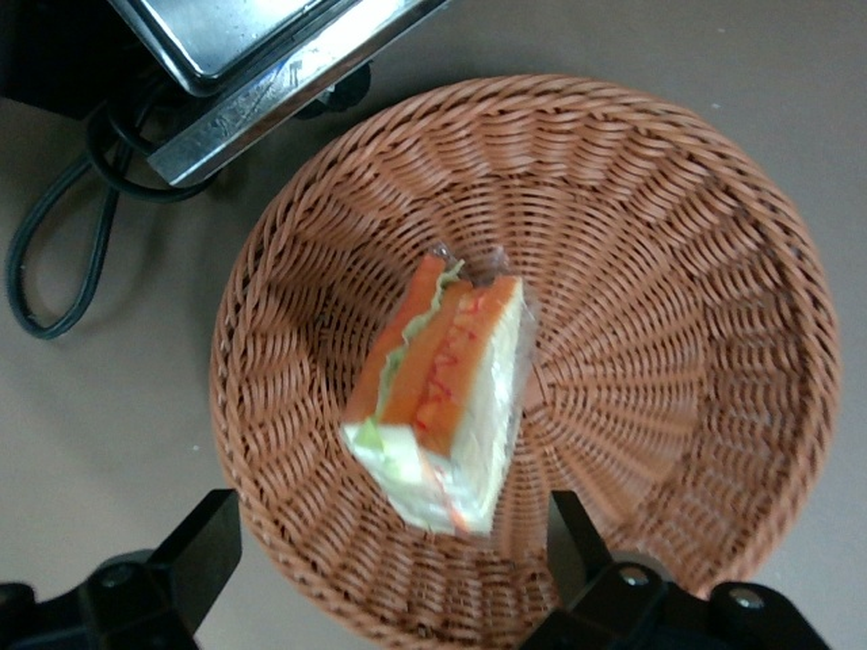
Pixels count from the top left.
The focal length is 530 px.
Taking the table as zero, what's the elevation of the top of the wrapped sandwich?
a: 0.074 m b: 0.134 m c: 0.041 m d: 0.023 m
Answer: b
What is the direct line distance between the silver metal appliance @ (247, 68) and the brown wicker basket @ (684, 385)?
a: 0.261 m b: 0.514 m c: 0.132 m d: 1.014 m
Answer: a
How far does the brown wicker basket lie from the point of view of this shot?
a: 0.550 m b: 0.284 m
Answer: b
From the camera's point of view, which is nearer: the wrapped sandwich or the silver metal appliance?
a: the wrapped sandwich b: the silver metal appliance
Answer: a
